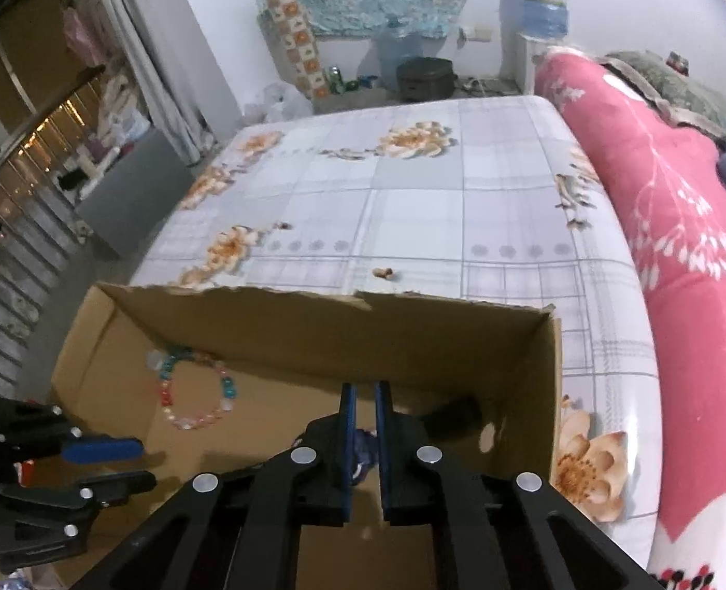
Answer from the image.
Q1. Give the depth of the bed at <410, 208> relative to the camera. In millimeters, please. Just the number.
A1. 293

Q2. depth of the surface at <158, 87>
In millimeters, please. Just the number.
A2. 1147

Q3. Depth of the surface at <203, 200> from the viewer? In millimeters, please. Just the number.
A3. 403

